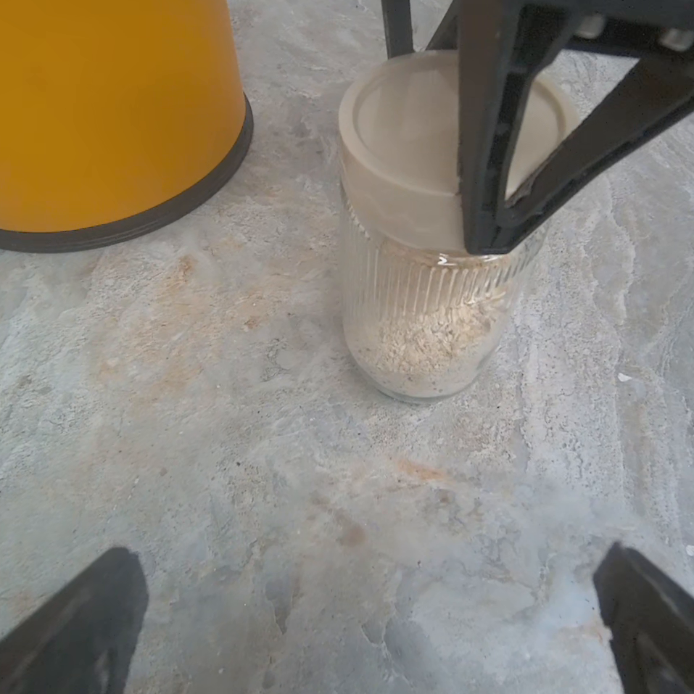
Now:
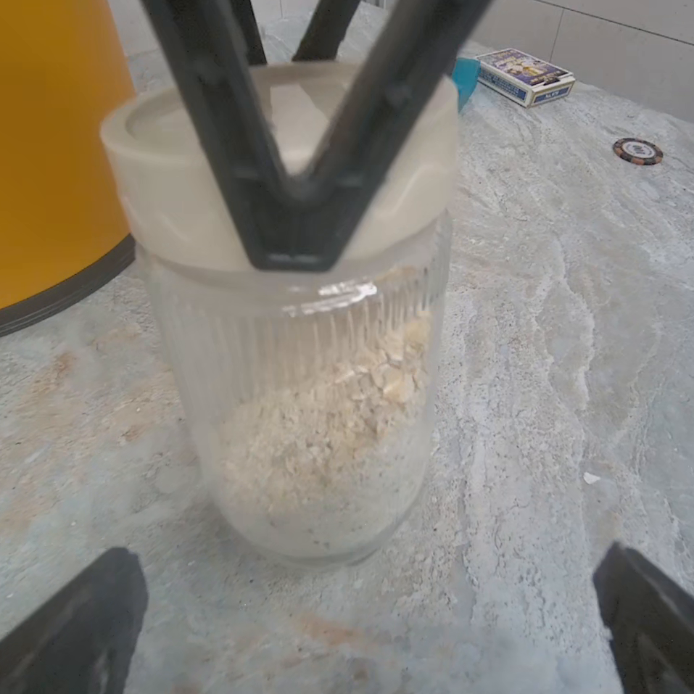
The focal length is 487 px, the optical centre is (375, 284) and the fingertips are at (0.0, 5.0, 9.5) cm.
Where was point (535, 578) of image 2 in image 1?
[576, 445]
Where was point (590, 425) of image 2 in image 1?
[626, 337]
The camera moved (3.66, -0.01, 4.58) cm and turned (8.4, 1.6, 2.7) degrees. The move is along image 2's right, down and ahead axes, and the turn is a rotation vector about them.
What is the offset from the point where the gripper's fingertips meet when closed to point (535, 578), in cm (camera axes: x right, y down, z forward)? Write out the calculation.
In image 1: (576, 445)
Lens distortion: small, but non-square pixels can throw off triangulation
Depth ≈ 18.8 cm
Right of the camera ≈ 6.2 cm
Down from the camera ≈ 10.6 cm
From the fingertips = (right, down, depth) - fingertips = (6.2, 10.6, 18.8) - (0.0, 5.0, 9.5) = (6.2, 5.6, 9.3) cm
Would closing now pinch that exact spot? no
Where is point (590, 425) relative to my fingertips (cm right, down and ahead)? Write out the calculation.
In image 1: (626, 337)
Lens distortion: small
Corrected for the turn = (626, 337) rotated by (-8.4, -1.6, -2.7) degrees = (619, 398)
Parallax in x = 619 - 590 = 29 px
Pixels from centre = 619 - 375 = 244 px
Depth = (focal length * move right - pixels from centre * move ahead) / parallax = (487 * 3.66 - 244 * 4.58) / 29 = (1782.42 - 1117.52) / 29 = 664.9 / 29 = 22.9 cm
Right of the camera ≈ 10.1 cm
Down from the camera ≈ 6.2 cm
From the fingertips = (right, down, depth) - fingertips = (10.1, 6.2, 22.9) - (0.0, 5.0, 9.5) = (10.1, 1.2, 13.4) cm
Would closing now pinch that exact spot? no
